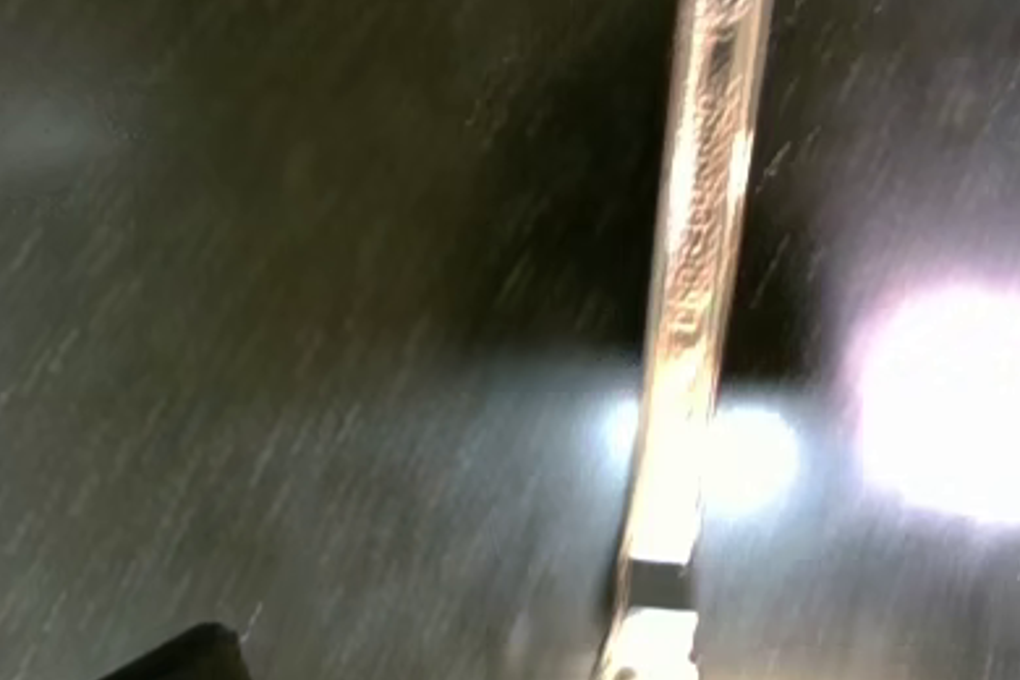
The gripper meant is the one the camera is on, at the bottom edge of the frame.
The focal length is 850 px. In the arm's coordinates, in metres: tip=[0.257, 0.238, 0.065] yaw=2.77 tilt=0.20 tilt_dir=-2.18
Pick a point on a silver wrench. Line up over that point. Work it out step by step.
Silver wrench: pixel (649, 676)
Where the gripper would land: (644, 480)
Error right in the picture ≈ 0.001 m
Error up in the picture ≈ -0.036 m
Picture right, in the arm's axes = (cos(yaw), sin(yaw)) = (cos(2.77), sin(2.77)) = (-0.932, 0.363)
Picture up, in the arm's axes = (-sin(yaw), cos(yaw)) = (-0.363, -0.932)
Move = error right × picture right + error up × picture up = 0.001 × (-0.932, 0.363) + (-0.036) × (-0.363, -0.932) = (0.012, 0.034) m
Target = tip + move = (0.257, 0.238) + (0.012, 0.034) = (0.269, 0.272) m
Length of the move = √(0.012² + 0.034²) = 0.036 m
Lined up already (within 0.02 m)? 0.036 ≥ 0.02, so no
